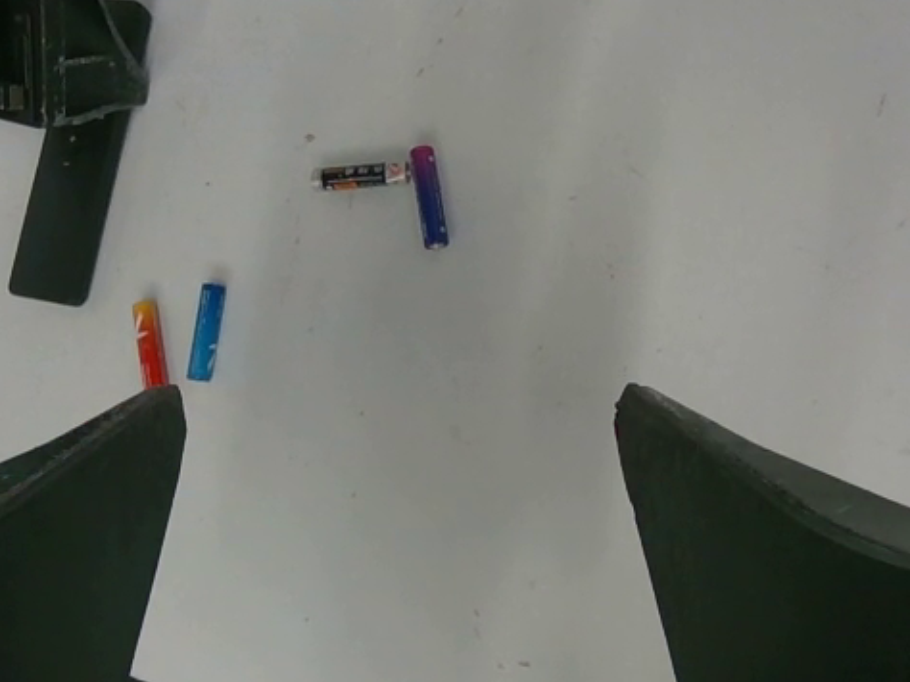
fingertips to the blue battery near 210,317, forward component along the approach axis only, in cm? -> approx. 12.6 cm
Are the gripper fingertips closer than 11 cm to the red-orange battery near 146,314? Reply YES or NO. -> NO
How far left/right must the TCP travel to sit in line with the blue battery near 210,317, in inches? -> 3.3 in left
